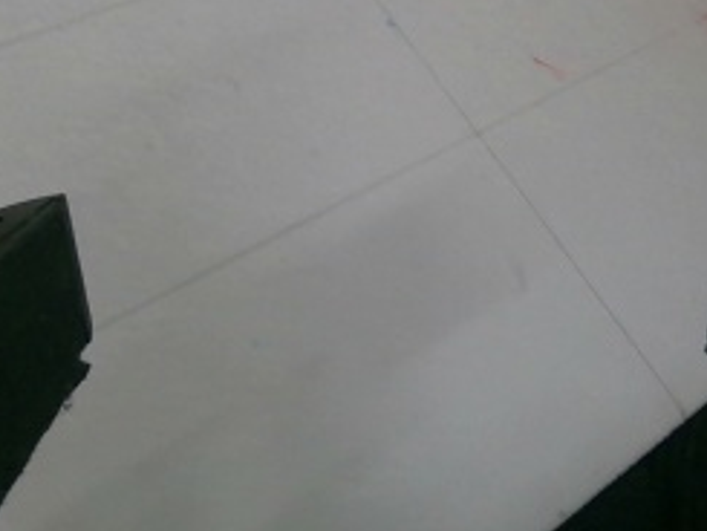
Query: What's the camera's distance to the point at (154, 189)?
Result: 6.9 inches
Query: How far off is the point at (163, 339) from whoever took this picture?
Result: 6.3 inches
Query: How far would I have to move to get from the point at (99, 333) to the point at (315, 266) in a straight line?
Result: 2.3 inches
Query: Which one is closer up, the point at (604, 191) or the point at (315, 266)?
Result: the point at (315, 266)
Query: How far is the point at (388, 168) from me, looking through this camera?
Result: 7.6 inches
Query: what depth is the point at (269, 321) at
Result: 6.6 inches
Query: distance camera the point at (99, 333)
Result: 6.2 inches
